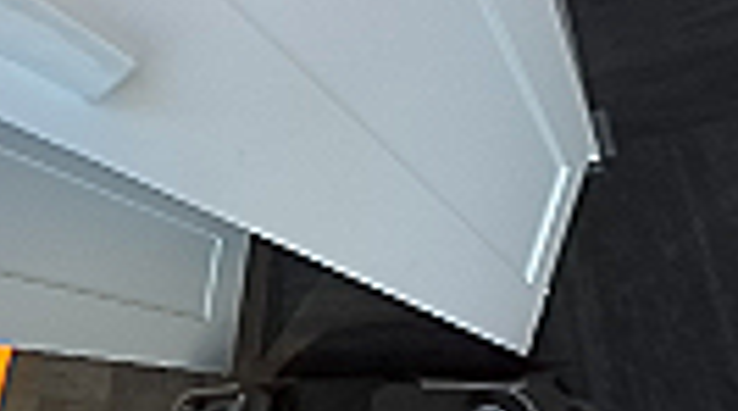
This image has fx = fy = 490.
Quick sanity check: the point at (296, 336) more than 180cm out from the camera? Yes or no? no
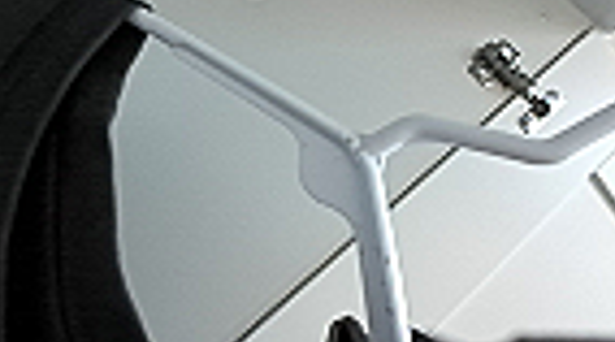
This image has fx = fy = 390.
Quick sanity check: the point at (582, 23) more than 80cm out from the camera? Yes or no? no
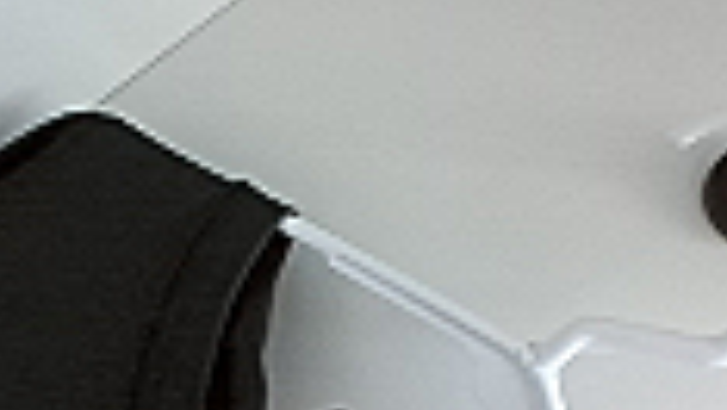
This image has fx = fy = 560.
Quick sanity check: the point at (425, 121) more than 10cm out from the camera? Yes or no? yes
